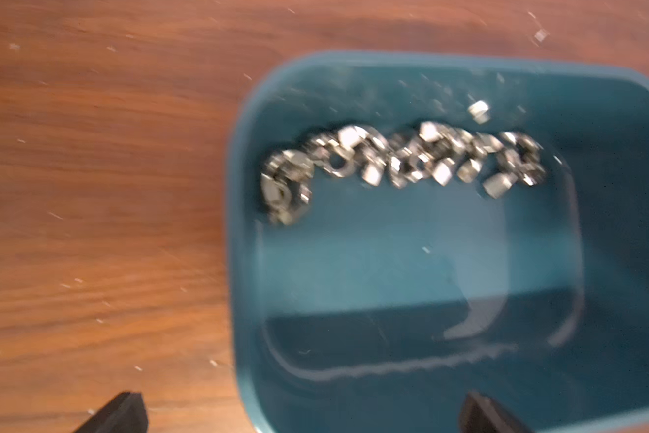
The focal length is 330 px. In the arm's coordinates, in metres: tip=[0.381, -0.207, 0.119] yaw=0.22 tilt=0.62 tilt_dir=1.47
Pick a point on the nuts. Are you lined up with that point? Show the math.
Nuts: at (400, 161)
Going straight down, the gripper lands at: (263, 329)
Offset right in the image: about 0.082 m
Offset up in the image: about 0.090 m
Image right, in the arm's axes = (cos(yaw), sin(yaw)) = (cos(0.22), sin(0.22)) = (0.976, 0.218)
Image up, in the arm's axes = (-sin(yaw), cos(yaw)) = (-0.218, 0.976)
Move = offset right * image right + offset up * image up = 0.082 * (0.976, 0.218) + 0.090 * (-0.218, 0.976) = (0.060, 0.106) m
Goal = tip + move = (0.381, -0.207) + (0.060, 0.106) = (0.441, -0.101) m
Distance to move = sqrt(0.060^2 + 0.106^2) = 0.122 m
Lined up (within 0.02 m)? 0.122 >= 0.02, so no
